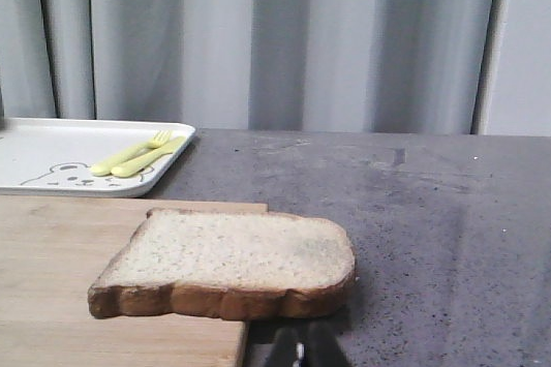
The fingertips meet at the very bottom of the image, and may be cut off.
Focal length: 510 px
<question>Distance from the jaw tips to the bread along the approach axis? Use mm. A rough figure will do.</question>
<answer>159 mm.</answer>
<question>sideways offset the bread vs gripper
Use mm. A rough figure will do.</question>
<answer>Left: 34 mm.</answer>
